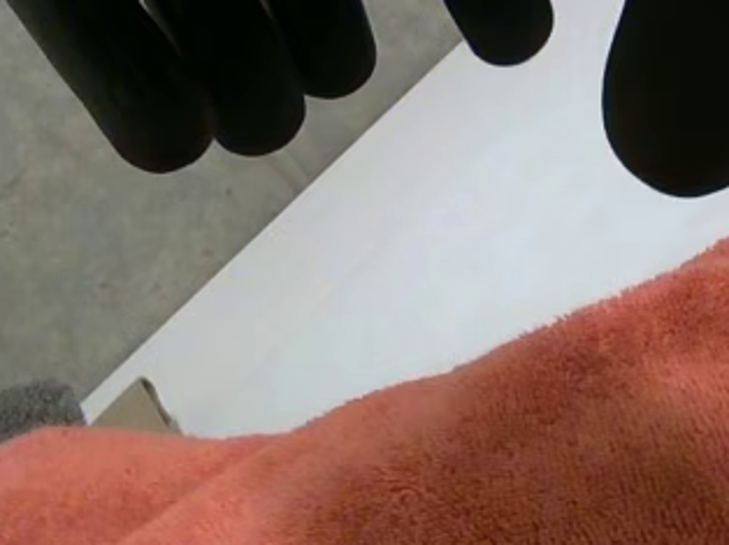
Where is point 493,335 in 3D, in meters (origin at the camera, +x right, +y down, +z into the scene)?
(0.060, 0.028, 0.427)

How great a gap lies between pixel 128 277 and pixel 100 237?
35 mm

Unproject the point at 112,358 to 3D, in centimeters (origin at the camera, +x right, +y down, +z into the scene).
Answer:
(-17.7, 5.9, 65.3)

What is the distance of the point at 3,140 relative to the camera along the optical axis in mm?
592

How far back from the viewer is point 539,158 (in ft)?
1.655

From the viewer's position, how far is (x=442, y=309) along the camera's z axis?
1.525ft

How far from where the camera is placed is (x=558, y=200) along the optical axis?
0.466m

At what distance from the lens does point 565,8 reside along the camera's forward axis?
63.5 cm

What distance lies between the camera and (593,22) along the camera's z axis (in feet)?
1.929

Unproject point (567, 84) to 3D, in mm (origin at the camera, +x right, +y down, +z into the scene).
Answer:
(125, -115, 547)

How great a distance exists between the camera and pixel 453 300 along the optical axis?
46.5 cm

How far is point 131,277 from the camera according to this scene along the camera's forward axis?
648mm

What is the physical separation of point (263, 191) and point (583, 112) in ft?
0.847

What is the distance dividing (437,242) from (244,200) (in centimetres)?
20.7

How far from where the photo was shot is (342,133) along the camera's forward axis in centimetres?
68.8

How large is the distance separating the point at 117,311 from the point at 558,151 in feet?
1.087

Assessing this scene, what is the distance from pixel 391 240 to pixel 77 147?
0.751 ft

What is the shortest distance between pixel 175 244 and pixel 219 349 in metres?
0.110
